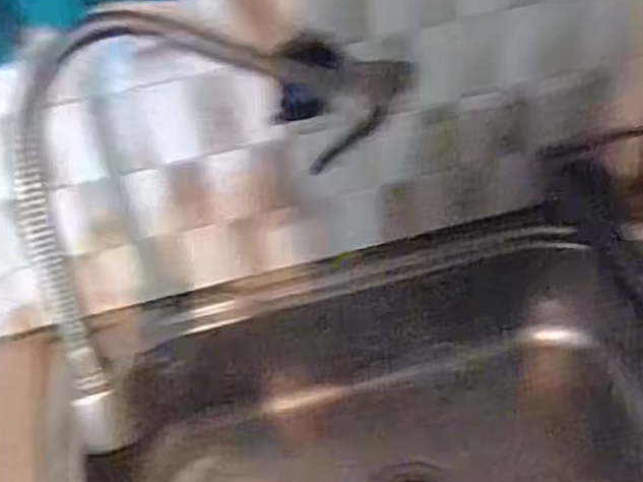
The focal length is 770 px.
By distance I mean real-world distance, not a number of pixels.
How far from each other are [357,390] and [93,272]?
298mm

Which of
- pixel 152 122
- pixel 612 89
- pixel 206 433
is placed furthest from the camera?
pixel 206 433

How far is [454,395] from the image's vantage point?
0.823 metres

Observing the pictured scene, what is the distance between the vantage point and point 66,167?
1.958 feet

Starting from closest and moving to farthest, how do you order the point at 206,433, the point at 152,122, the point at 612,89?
the point at 152,122
the point at 612,89
the point at 206,433

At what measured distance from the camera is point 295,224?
724mm

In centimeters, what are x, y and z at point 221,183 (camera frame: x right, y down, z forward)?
(-8.6, -4.9, 66.7)

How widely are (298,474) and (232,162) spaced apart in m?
0.349

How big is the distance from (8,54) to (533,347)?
569 millimetres

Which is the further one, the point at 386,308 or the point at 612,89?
the point at 386,308

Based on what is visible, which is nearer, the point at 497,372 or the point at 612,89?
the point at 612,89

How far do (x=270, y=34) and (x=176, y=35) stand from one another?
0.122m

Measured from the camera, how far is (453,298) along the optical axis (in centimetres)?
80.7

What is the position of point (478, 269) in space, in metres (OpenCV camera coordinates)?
(0.162, 0.030, 0.799)

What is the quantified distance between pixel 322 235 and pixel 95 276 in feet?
0.727

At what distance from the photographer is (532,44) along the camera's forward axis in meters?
0.655

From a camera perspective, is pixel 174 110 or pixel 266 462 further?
pixel 266 462

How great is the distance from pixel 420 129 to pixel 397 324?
0.729ft

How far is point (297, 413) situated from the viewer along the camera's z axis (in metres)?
0.807

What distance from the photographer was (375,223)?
2.475ft

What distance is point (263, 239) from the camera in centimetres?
72.0

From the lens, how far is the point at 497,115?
2.297 feet

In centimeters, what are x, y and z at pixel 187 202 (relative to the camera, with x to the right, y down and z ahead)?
(-11.6, -3.3, 66.8)
